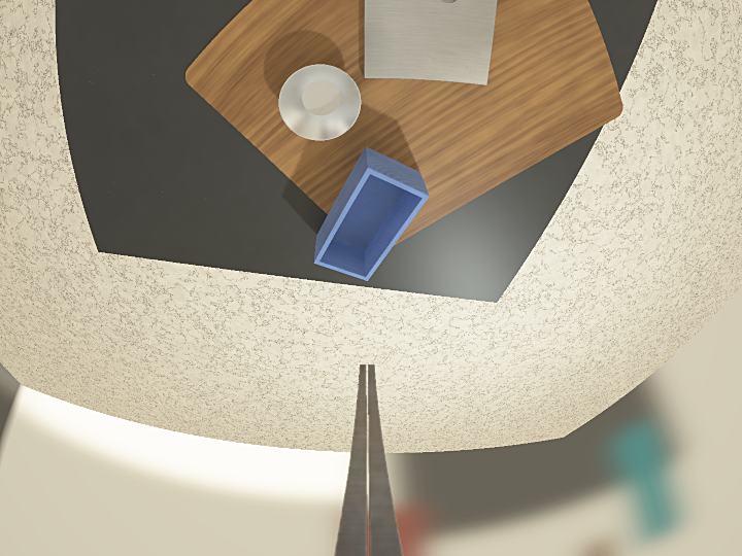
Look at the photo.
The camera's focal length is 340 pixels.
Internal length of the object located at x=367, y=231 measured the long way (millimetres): 137
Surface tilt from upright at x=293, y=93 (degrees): 42
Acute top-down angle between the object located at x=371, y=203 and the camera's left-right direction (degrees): 62
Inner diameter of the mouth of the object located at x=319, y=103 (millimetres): 83
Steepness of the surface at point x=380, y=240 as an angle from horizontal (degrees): 90
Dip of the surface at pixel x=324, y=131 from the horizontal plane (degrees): 49
